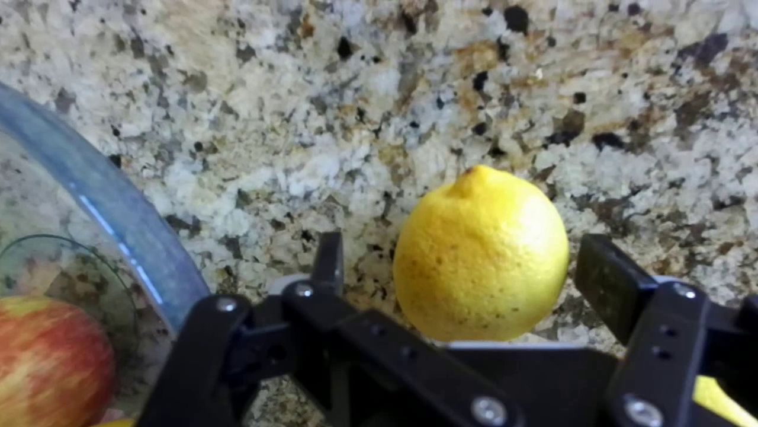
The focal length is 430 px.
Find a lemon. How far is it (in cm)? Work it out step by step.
Position in the image: (481, 255)
Edge pixels: (394, 253), (569, 253)
Span in pixels = 569 - 394 = 175 px
True span ≈ 6.1 cm
Depth = focal length × true span / span in pixels = 430 × 6.1 / 175 = 15.0 cm
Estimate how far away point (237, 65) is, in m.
0.193
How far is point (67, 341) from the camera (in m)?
0.195
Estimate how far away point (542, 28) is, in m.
0.172
